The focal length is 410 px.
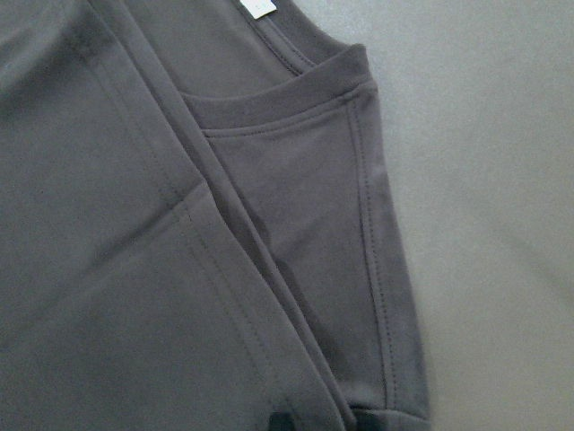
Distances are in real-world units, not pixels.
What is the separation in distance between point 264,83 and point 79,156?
0.317 feet

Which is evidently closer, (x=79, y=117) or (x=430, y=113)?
(x=430, y=113)

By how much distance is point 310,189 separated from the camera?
177 millimetres

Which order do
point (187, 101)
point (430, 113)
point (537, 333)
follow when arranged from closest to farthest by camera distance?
1. point (537, 333)
2. point (430, 113)
3. point (187, 101)

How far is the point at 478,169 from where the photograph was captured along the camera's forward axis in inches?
6.58

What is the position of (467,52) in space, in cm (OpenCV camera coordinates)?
(7.8, -7.0, 17.9)

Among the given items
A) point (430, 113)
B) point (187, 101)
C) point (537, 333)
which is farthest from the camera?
point (187, 101)

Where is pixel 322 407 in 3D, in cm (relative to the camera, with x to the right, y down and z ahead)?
(1.3, 7.2, 15.4)

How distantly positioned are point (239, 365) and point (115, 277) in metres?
0.07

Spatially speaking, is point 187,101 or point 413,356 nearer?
point 413,356

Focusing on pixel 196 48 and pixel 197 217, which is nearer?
pixel 197 217

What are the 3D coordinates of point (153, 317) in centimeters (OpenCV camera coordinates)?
(-5.7, 4.4, 17.6)

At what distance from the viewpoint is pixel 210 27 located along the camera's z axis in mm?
206

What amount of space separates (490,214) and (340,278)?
0.06m

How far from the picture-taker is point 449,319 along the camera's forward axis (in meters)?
0.16

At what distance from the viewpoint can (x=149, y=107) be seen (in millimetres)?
200

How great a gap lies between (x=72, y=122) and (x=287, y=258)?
0.426 ft

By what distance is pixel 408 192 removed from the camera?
170mm

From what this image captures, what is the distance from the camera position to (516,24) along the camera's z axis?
0.18 metres

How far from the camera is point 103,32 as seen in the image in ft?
0.70

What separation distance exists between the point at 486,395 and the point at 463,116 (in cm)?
10.9

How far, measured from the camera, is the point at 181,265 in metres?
0.18

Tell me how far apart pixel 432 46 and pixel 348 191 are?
76mm
